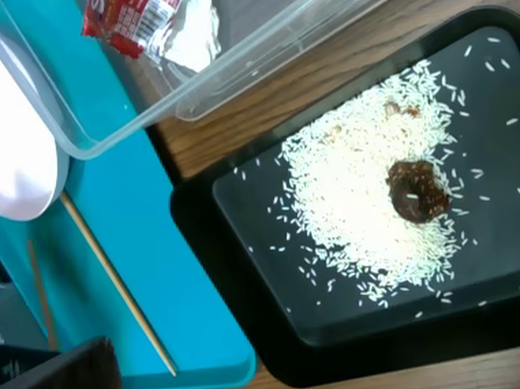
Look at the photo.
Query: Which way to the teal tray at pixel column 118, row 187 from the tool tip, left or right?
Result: Left
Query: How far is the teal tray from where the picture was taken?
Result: 0.408 m
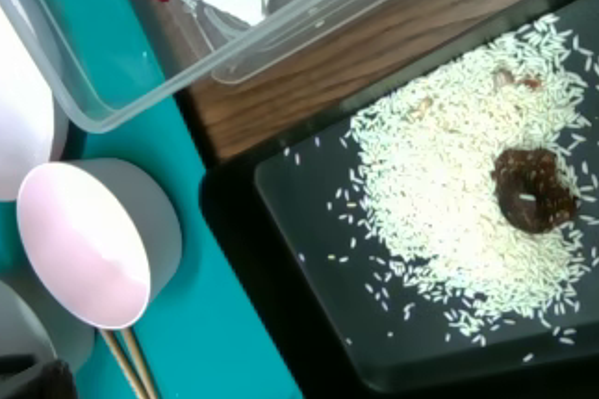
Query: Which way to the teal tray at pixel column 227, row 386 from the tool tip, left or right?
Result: Left
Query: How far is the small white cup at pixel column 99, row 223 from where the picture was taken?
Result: 0.416 m
